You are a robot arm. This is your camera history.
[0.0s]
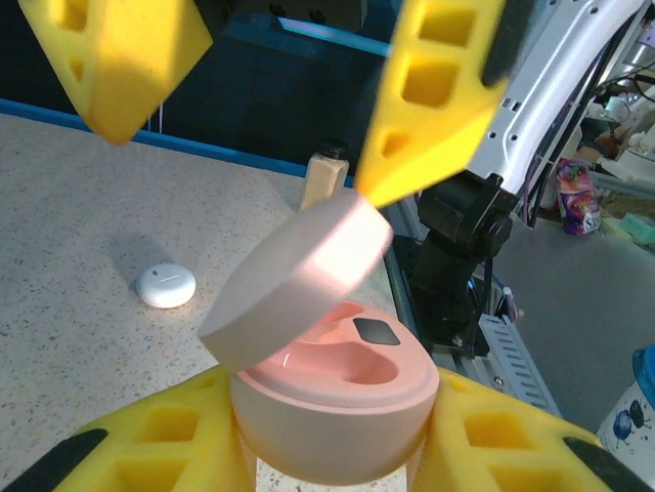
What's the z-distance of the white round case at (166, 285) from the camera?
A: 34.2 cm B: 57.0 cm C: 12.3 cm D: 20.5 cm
A
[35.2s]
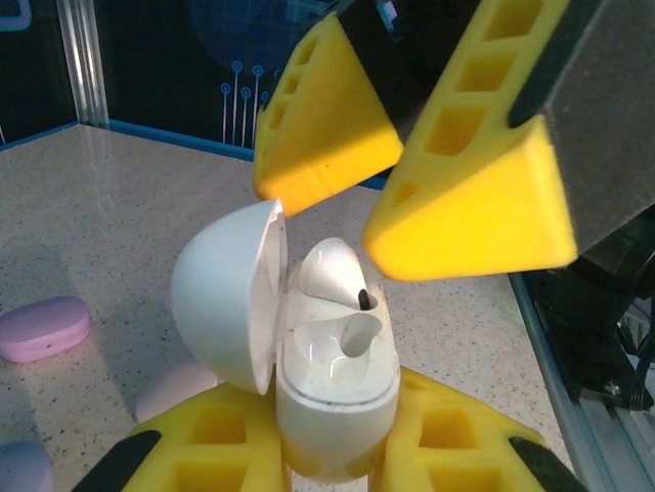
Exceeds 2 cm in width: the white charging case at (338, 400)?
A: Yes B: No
A
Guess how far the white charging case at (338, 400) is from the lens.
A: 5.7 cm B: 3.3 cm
A
